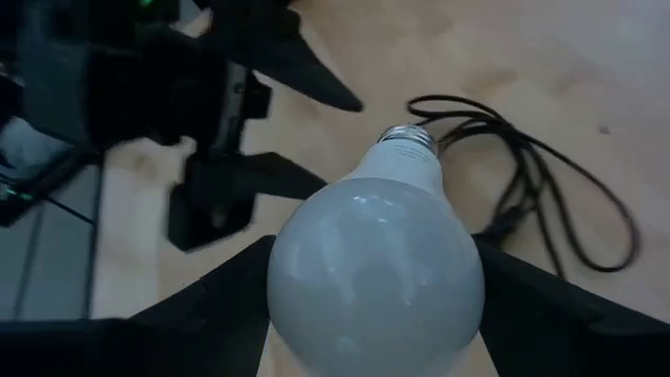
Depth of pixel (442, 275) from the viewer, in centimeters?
roughly 7.5 centimeters
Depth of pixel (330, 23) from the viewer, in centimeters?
roughly 43.8 centimeters
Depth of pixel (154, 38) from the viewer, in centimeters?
roughly 16.5 centimeters
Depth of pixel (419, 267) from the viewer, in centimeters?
roughly 7.4 centimeters
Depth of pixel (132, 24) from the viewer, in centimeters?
roughly 16.2 centimeters
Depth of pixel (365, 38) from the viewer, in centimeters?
roughly 39.6 centimeters
